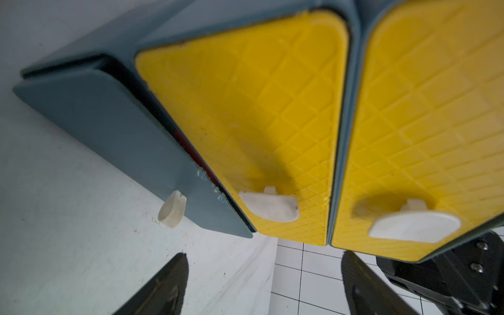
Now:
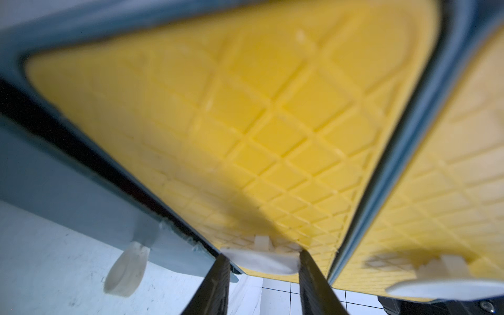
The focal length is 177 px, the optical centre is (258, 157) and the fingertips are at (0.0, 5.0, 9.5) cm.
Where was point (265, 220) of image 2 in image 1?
[271, 170]
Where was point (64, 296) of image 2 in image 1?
[130, 224]
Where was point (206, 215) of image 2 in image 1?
[229, 166]
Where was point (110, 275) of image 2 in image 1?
[161, 211]
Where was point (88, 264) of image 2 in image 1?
[144, 205]
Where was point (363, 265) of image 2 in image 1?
[351, 213]
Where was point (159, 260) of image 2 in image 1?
[191, 214]
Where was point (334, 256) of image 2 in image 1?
[328, 206]
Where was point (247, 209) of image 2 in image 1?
[258, 159]
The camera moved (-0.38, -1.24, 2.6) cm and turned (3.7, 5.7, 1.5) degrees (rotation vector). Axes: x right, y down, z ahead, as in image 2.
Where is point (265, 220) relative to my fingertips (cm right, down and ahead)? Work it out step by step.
Same point in image 1: (271, 170)
Lens distortion: small
Without the rotation = (271, 170) rotated by (-3.7, -5.7, -1.5) degrees = (254, 181)
Parallax in y = 181 - 220 = -39 px
Pixels from centre = 181 - 157 = 24 px
Depth = (focal length · move down - pixels from centre · move ahead) / parallax = (177 · (-1.24) - 24 · 2.6) / (-39) = (-219.48 - 62.4) / (-39) = -281.88 / (-39) = 7.2 cm
Right of the camera ≈ 0.3 cm
Down from the camera ≈ 2.4 cm
Offset = (right, down, depth) - fingertips = (0.3, 2.4, 7.2) - (0.0, 5.0, 9.5) = (0.3, -2.6, -2.3) cm
Is that point where the fingertips would close? no
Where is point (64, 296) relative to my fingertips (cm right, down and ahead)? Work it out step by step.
Same point in image 1: (130, 224)
Lens distortion: small
Without the rotation = (130, 224) rotated by (-3.7, -5.7, -1.5) degrees = (99, 248)
Parallax in y = 248 - 296 = -48 px
Pixels from centre = 248 - 157 = 91 px
Depth = (focal length · move down - pixels from centre · move ahead) / parallax = (177 · (-1.24) - 91 · 2.6) / (-48) = (-219.48 - 236.6) / (-48) = -456.08 / (-48) = 9.5 cm
Right of the camera ≈ -10.5 cm
Down from the camera ≈ 7.0 cm
Offset = (right, down, depth) - fingertips = (-10.5, 7.0, 9.5) - (0.0, 5.0, 9.5) = (-10.5, 2.0, 0.0) cm
Is that point where the fingertips would close? no
